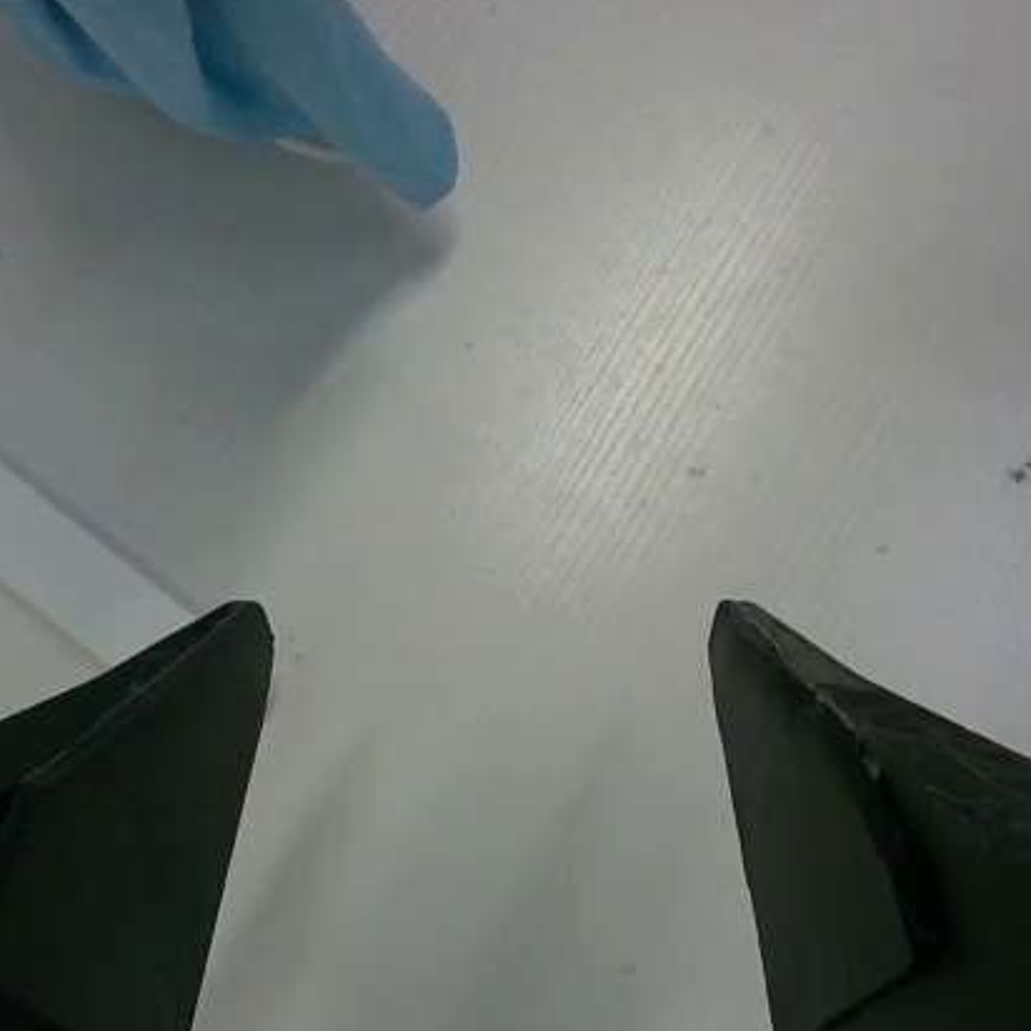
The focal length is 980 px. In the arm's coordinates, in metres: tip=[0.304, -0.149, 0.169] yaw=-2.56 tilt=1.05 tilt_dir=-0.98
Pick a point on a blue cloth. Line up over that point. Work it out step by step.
Blue cloth: at (206, 8)
Where the gripper would land: (513, 656)
Error right in the image ≈ -0.060 m
Error up in the image ≈ 0.132 m
Image right, in the arm's axes = (cos(yaw), sin(yaw)) = (cos(-2.56), sin(-2.56)) = (-0.836, -0.549)
Image up, in the arm's axes = (-sin(yaw), cos(yaw)) = (0.549, -0.836)
Move = error right · image right + error up · image up = -0.060 · (-0.836, -0.549) + 0.132 · (0.549, -0.836) = (0.123, -0.077) m
Goal = tip + move = (0.304, -0.149) + (0.123, -0.077) = (0.427, -0.226) m
Length of the move = √(0.123² + (-0.077)²) = 0.145 m
Lined up to begin with (within 0.02 m)? 0.145 ≥ 0.02, so no
